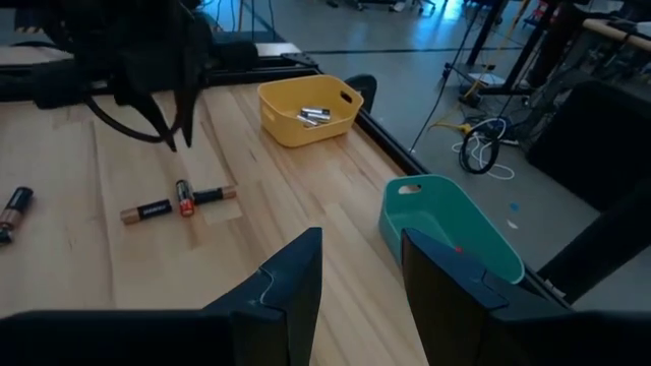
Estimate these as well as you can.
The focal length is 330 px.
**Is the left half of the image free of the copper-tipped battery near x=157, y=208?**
no

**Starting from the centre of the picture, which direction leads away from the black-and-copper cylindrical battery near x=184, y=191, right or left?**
right

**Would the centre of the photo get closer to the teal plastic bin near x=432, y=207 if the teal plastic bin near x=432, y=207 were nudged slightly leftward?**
yes

